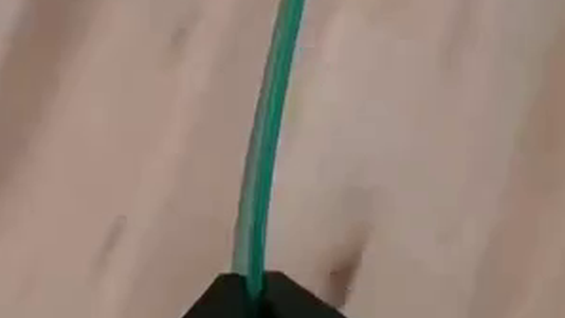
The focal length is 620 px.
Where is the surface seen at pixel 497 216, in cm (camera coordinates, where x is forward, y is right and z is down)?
(25.8, 8.5, 2.4)

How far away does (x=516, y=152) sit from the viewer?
261 millimetres

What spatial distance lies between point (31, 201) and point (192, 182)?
6.9 centimetres

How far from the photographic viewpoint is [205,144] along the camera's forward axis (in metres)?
0.255

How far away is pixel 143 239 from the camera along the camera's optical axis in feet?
0.817

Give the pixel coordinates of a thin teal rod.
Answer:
(287, 59)

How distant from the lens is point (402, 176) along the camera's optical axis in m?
0.258

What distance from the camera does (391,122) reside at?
0.852 feet

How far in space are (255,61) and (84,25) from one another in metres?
0.074

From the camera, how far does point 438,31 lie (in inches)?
10.42

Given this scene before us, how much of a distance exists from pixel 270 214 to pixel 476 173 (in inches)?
3.32

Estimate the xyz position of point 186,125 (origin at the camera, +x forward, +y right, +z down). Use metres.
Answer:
(0.255, -0.040, -0.014)

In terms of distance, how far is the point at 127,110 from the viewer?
254 mm

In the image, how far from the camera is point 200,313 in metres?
0.085

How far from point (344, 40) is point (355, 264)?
92 mm
